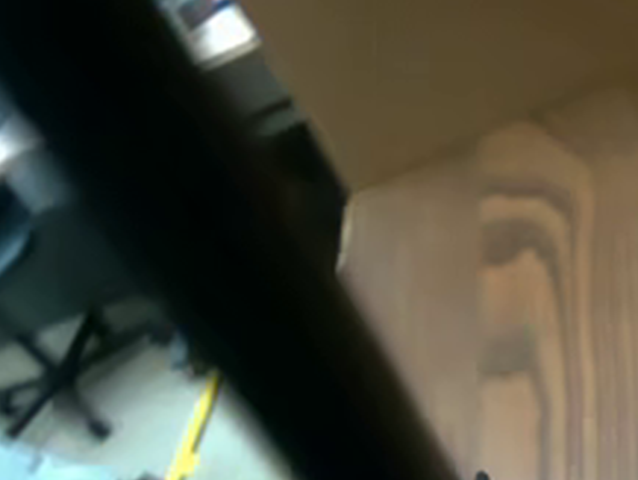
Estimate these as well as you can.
* **real distance pixel (633, 390) to pixel (22, 454):** 32 cm
* **farther one between pixel (636, 366) and pixel (480, 48):** pixel (480, 48)
* **pixel (22, 454) distance from lens:** 44 cm
* **extra depth of pixel (366, 66) over pixel (480, 413):** 25 cm
* **measured depth of pixel (336, 125):** 90 cm
* **pixel (633, 390) depth estimate:** 55 cm
* **d(pixel (366, 66), pixel (636, 366)):** 41 cm
